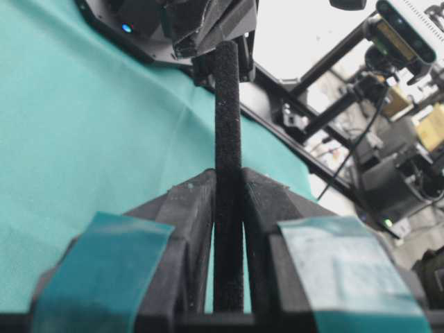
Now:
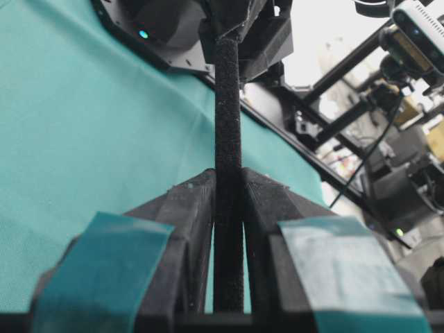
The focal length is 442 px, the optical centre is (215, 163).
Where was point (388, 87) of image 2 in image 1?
[375, 78]
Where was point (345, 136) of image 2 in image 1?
[334, 128]
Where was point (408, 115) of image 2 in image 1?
[398, 106]
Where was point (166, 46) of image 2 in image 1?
[149, 40]
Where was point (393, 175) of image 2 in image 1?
[381, 166]
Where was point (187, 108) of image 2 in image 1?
[172, 102]
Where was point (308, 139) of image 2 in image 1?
[296, 131]
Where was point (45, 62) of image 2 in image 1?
[25, 57]
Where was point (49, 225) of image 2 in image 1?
[30, 223]
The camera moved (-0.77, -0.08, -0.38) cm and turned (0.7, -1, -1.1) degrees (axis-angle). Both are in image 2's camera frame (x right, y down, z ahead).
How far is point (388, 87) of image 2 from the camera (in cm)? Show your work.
In image 1: (375, 78)
Lens distortion: small
Without the rotation = (375, 78) rotated by (-0.7, 1, 1.1) degrees = (385, 86)
Disparity in x = 385 - 388 = -3 px, too small to triangulate
Estimated depth: about 70.3 cm
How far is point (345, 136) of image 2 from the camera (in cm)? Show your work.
In image 1: (334, 128)
Lens distortion: small
Without the rotation = (334, 128) rotated by (-0.7, 1, 1.1) degrees = (343, 136)
Disparity in x = 343 - 345 = -2 px, too small to triangulate
Estimated depth: about 95.2 cm
